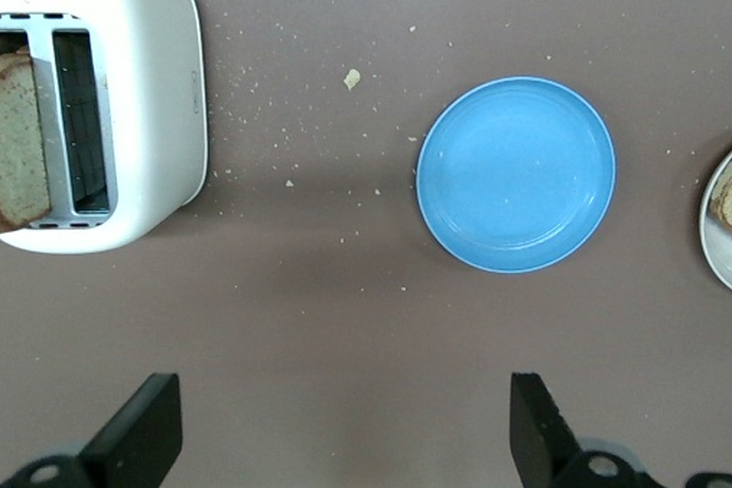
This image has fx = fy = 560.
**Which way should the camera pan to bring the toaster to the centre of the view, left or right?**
left

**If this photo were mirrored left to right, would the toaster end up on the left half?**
no

